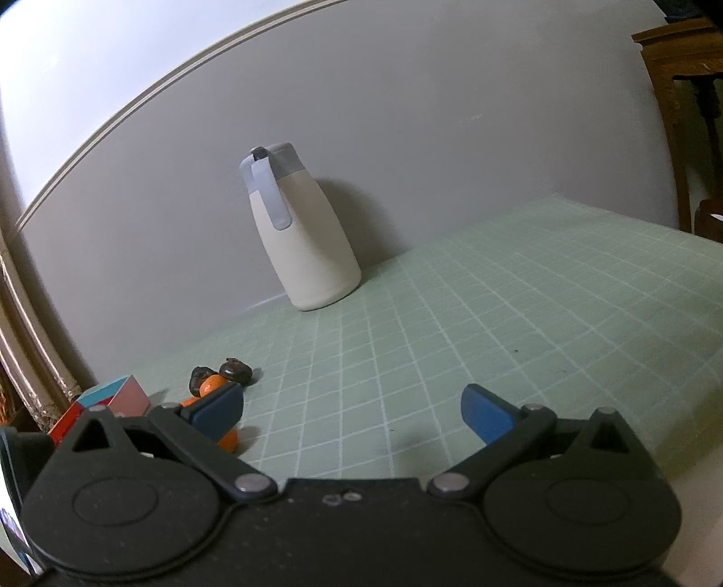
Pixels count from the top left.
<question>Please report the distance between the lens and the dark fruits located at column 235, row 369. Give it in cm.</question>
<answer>Its depth is about 38.3 cm.</answer>
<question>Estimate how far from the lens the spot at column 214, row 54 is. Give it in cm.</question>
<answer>48.5 cm.</answer>
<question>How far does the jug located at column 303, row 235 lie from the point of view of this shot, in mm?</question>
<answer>The depth is 482 mm.</answer>
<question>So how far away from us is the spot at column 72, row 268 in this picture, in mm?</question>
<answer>The depth is 645 mm.</answer>
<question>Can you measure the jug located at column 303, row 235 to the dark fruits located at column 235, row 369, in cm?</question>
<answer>My estimate is 21.6 cm.</answer>
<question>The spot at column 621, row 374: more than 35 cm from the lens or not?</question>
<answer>no</answer>
